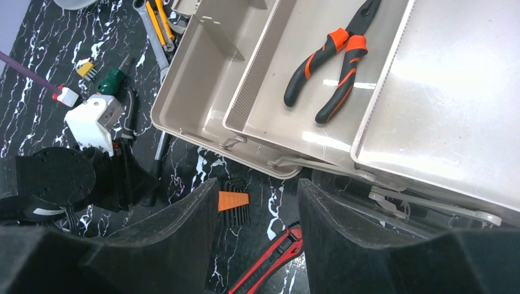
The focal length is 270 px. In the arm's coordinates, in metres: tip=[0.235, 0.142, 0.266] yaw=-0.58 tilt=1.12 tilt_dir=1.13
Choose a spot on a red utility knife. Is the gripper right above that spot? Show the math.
Red utility knife: at (270, 263)
Spot straight below the gripper: (302, 199)
Gap right in the image ~ -0.047 m
Gap up in the image ~ -0.088 m
Image right, in the arm's axes = (cos(yaw), sin(yaw)) = (cos(-0.58), sin(-0.58)) = (0.836, -0.548)
Image up, in the arm's axes = (-sin(yaw), cos(yaw)) = (0.548, 0.836)
Move = gap right * image right + gap up * image up = -0.047 * (0.836, -0.548) + (-0.088) * (0.548, 0.836) = (-0.088, -0.048) m
New position = tip + move = (0.235, 0.142) + (-0.088, -0.048) = (0.147, 0.094) m
Distance to move = sqrt((-0.088)**2 + (-0.048)**2) = 0.100 m
Lined up (within 0.02 m)? 0.100 >= 0.02, so no
